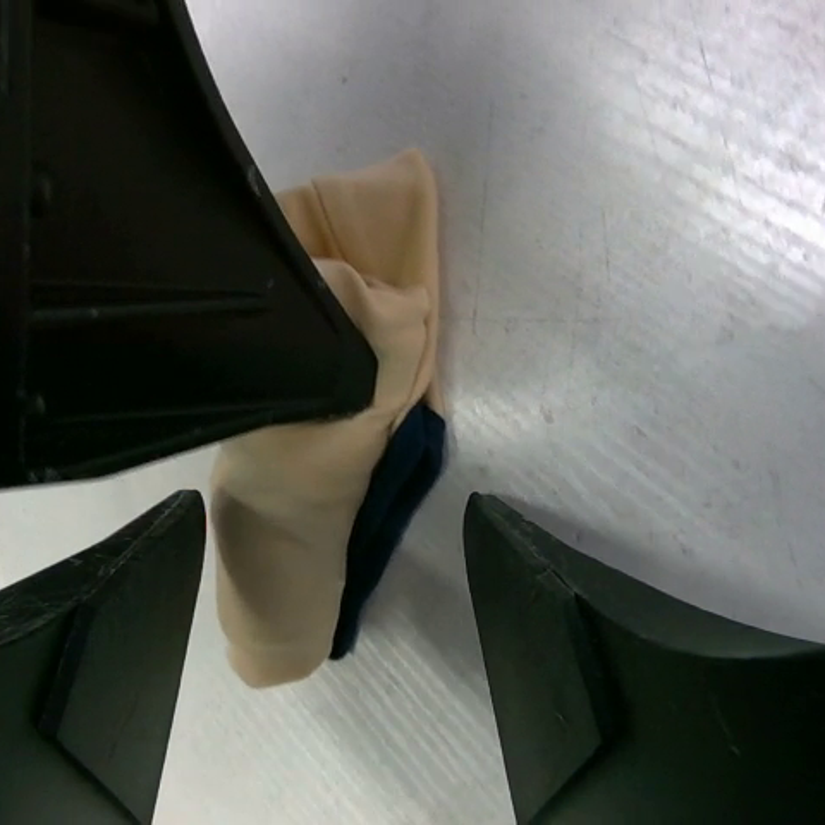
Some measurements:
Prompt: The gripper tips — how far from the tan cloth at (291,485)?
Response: 0.007 metres.

